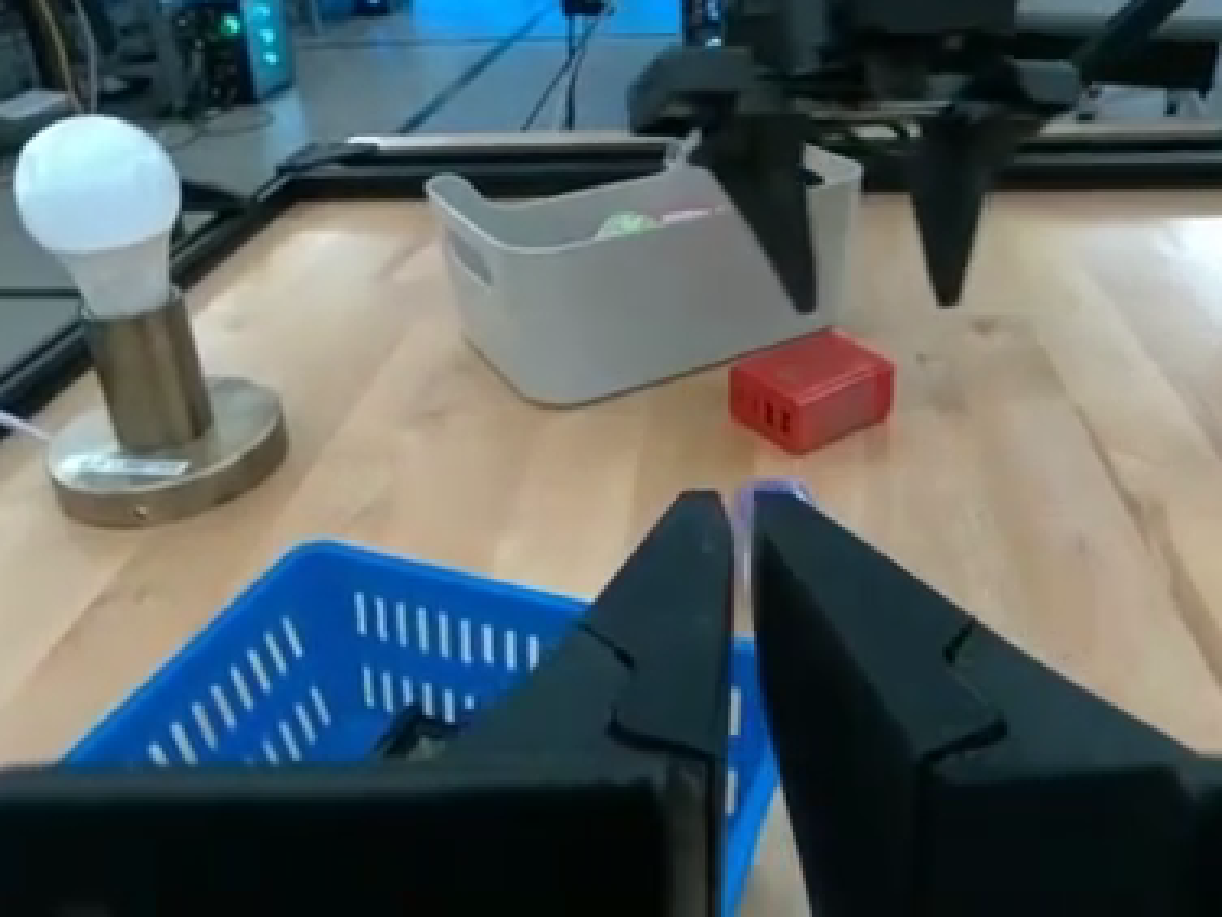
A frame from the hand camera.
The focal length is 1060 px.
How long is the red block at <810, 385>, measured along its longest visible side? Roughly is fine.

3 inches

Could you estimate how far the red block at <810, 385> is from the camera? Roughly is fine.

19 inches

